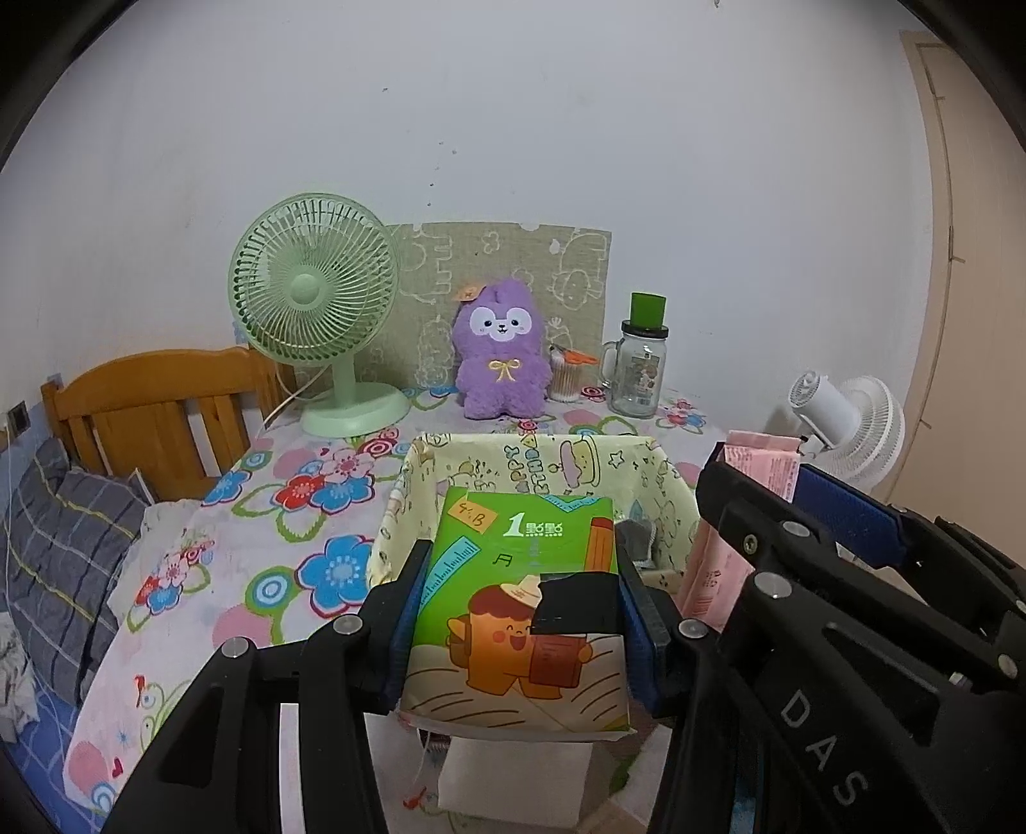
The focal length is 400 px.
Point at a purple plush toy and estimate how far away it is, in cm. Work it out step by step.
Location: (497, 331)
Edges: (459, 353), (541, 346)
Size in the image = √((541 − 459)² + (353 − 346)²) = 82 px
Actual size ≈ 11.9 cm
Depth = focal length × actual size ÷ size in the image = 400 × 11.9 ÷ 82 = 58.0 cm
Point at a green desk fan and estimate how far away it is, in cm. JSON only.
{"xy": [315, 271], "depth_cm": 36.0}
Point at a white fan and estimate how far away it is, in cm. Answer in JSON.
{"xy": [842, 418], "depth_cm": 57.8}
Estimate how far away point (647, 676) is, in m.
0.068
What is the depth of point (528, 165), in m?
0.511
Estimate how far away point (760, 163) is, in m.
0.506
